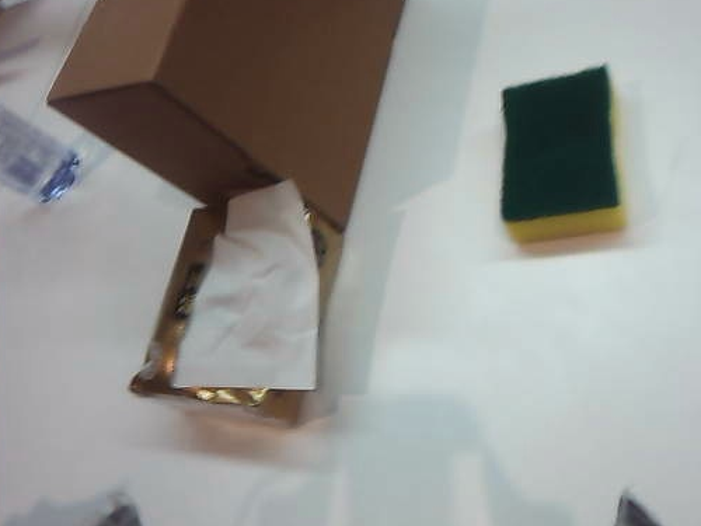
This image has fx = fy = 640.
In the photo, the sponge appears, relative to the bottle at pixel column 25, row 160, more to the right.
toward the bottle, the camera-relative depth direction for the sponge: farther
